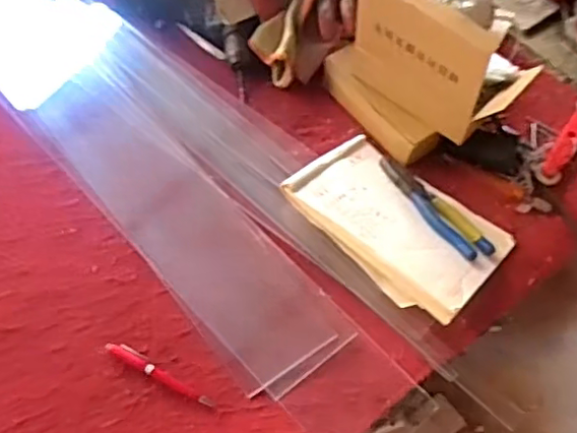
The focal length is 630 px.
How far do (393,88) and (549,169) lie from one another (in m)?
0.237

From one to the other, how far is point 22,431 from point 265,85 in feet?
1.871

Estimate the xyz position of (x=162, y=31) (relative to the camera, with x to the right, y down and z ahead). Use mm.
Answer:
(-184, -259, 988)

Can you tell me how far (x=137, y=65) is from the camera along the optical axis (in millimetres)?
956

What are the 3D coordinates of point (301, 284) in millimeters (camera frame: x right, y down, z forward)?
(15, 84, 752)

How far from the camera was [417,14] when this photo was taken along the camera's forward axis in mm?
785

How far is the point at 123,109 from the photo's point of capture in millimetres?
908

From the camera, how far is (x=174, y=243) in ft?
2.579

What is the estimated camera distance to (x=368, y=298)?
0.745m

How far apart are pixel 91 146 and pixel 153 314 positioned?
0.866ft

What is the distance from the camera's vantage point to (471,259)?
2.510 feet

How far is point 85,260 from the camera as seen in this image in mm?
763

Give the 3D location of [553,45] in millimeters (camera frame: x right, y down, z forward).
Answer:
(959, -595, 2445)

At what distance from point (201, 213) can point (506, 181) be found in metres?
0.409

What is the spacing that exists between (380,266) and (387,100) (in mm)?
248

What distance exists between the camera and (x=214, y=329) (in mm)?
721

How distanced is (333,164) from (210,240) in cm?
18.8

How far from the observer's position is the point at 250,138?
879 millimetres
